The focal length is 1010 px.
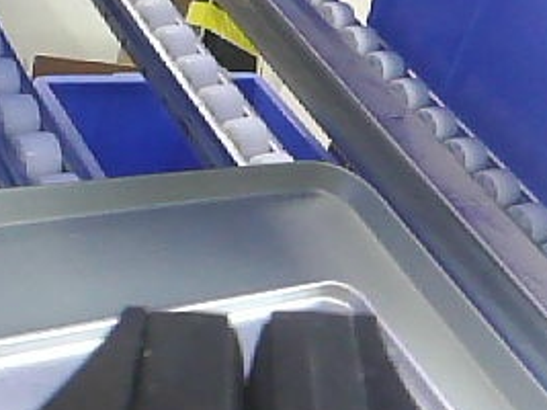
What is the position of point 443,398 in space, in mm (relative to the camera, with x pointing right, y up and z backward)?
(81, -92, -494)

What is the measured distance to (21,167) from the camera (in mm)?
568

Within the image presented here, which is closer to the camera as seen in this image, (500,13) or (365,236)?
(365,236)

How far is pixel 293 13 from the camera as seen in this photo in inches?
29.40

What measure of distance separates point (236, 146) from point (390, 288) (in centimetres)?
14.9

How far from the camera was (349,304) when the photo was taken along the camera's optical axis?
1.769ft

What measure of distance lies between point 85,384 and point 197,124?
57.9 cm

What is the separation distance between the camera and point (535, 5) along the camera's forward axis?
0.693 metres

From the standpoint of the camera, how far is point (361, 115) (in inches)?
26.33

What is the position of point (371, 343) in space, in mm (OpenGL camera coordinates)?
(10, -15, -109)

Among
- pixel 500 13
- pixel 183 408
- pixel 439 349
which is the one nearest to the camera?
pixel 183 408

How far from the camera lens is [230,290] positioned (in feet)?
1.678

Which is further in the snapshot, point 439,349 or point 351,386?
point 439,349

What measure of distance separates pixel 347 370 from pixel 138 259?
0.411 meters

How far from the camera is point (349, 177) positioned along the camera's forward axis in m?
0.608

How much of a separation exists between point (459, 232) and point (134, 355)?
51.6cm

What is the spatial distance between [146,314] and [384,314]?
43.3cm

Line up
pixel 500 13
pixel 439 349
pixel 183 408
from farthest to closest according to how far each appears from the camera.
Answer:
pixel 500 13
pixel 439 349
pixel 183 408

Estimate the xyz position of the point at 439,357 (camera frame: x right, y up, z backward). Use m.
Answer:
(0.084, -0.077, -0.524)

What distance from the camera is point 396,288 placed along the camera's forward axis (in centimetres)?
56.0

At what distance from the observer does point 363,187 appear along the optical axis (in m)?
0.604

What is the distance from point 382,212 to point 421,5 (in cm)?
25.3
